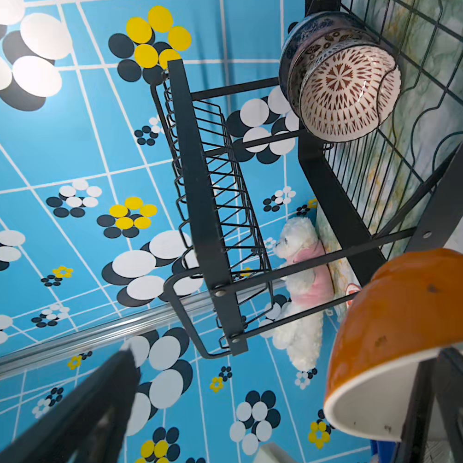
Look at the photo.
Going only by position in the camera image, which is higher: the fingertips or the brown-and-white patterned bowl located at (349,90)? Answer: the brown-and-white patterned bowl located at (349,90)
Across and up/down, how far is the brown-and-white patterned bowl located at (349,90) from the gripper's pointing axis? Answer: 8 cm right; 3 cm up
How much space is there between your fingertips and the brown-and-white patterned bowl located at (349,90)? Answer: 31 cm
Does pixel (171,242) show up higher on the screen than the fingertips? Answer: yes
